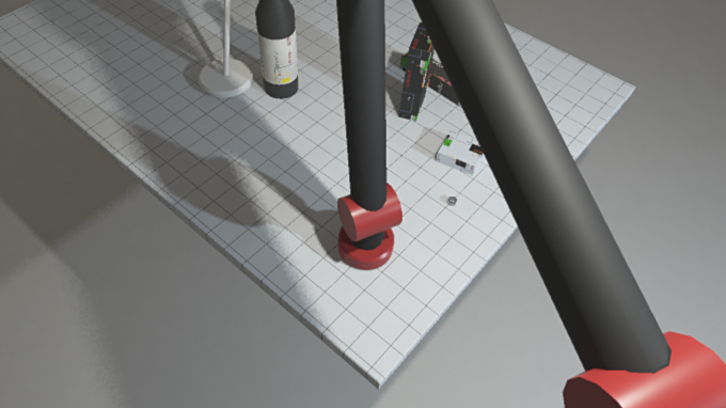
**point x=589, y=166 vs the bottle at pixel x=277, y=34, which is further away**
Point x=589, y=166.

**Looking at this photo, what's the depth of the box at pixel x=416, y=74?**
1058 millimeters.

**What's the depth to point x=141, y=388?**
1548 millimeters.

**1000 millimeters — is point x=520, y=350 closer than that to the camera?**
No.

